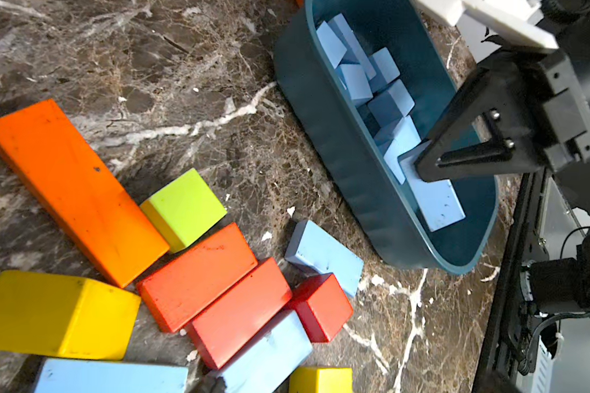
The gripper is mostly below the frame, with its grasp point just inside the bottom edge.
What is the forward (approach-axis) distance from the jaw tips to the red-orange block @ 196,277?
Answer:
~9.2 centimeters.
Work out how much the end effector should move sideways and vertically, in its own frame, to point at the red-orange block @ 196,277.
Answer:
Left: 8.1 centimeters, then down: 4.3 centimeters.
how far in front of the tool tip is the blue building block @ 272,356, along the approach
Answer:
~8.6 centimeters.
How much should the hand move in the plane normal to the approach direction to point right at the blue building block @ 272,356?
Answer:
Left: 4.4 centimeters, then down: 9.3 centimeters.
